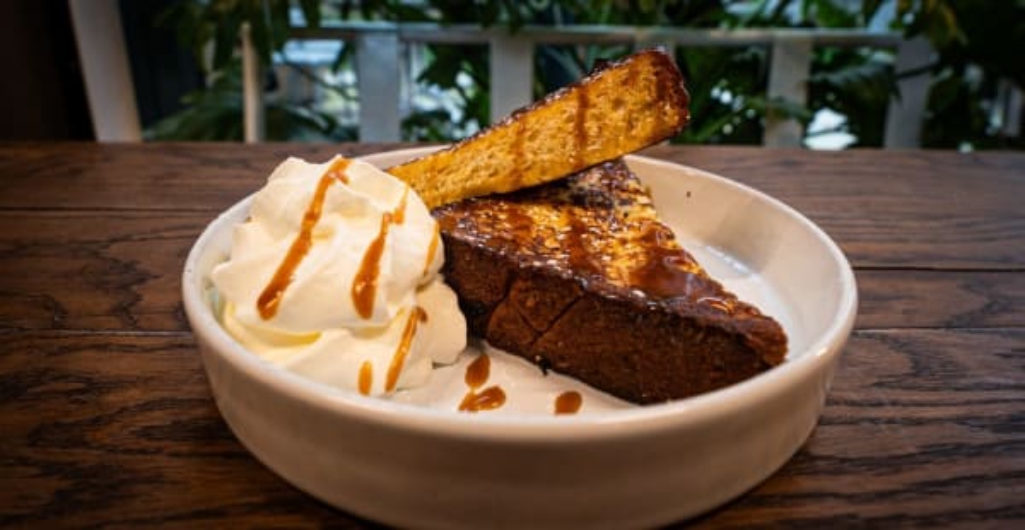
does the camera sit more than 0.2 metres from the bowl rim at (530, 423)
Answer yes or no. Yes.
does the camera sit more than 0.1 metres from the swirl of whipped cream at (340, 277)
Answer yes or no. Yes.
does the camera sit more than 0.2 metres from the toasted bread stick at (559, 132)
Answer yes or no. Yes.
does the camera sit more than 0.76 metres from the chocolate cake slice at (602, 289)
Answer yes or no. No.
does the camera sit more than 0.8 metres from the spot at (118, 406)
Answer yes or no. No.
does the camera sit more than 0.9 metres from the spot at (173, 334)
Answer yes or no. No.
